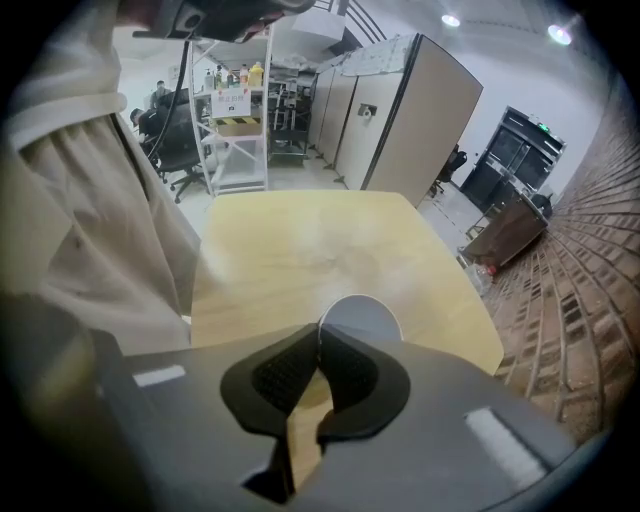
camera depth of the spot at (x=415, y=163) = 1.3 m
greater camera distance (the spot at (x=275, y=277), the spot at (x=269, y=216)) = The spot at (x=269, y=216)
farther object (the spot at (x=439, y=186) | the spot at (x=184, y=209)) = The spot at (x=439, y=186)
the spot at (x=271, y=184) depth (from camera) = 1.7 m
